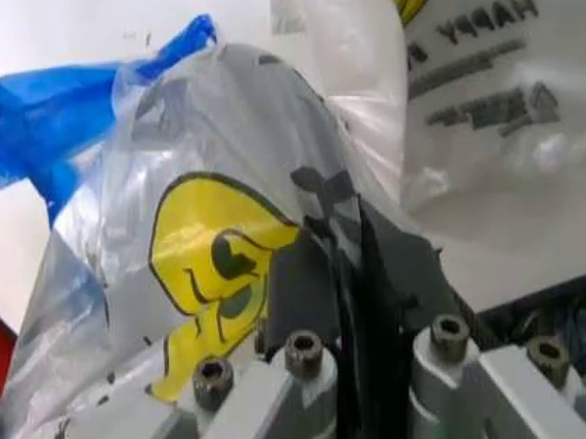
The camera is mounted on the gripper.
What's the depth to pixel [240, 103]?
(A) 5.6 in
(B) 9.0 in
(A) 5.6 in
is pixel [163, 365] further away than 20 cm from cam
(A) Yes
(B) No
(B) No
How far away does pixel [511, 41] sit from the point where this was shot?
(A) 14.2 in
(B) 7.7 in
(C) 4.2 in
(A) 14.2 in
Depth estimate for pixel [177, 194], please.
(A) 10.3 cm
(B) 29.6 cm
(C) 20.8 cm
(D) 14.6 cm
(D) 14.6 cm
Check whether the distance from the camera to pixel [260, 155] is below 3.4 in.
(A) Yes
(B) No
(B) No
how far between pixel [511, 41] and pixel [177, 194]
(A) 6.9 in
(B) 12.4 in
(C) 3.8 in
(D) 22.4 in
(B) 12.4 in
